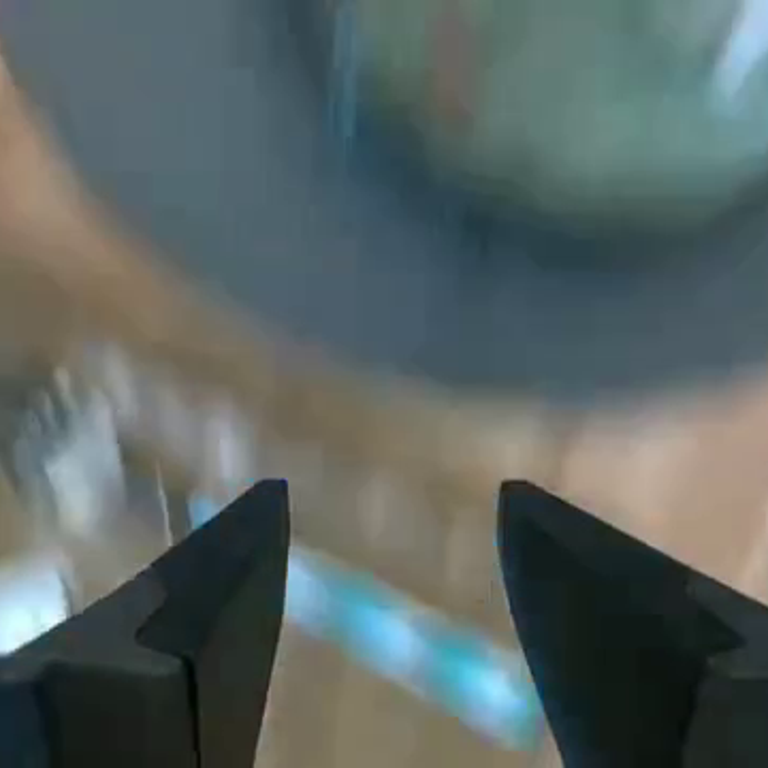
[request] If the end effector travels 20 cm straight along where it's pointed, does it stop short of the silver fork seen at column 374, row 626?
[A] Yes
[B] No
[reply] B
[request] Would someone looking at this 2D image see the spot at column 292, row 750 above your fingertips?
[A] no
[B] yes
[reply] A
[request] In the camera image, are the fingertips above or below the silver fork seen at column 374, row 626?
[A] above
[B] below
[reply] A
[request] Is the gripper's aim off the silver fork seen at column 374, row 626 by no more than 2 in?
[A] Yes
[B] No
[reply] B
